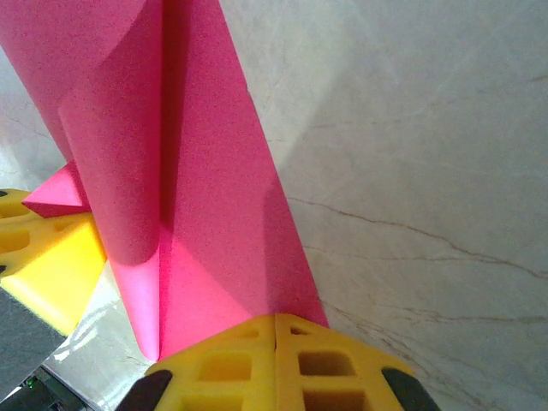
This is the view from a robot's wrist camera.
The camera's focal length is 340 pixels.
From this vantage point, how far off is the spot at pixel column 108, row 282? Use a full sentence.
The spot at pixel column 108, row 282 sits 158 millimeters from the camera.
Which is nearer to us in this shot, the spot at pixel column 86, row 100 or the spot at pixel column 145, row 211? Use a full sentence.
Comparing the spot at pixel column 86, row 100 and the spot at pixel column 145, row 211, the smaller distance from the camera belongs to the spot at pixel column 86, row 100.
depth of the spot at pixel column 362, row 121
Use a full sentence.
The camera sees the spot at pixel column 362, row 121 at a depth of 57 millimeters.
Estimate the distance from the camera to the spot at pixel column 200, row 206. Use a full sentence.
The spot at pixel column 200, row 206 is at a depth of 90 millimeters.
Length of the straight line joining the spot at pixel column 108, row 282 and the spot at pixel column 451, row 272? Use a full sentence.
The straight-line distance between the spot at pixel column 108, row 282 and the spot at pixel column 451, row 272 is 149 millimeters.
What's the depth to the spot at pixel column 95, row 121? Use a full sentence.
The distance from the camera to the spot at pixel column 95, row 121 is 75 millimeters.
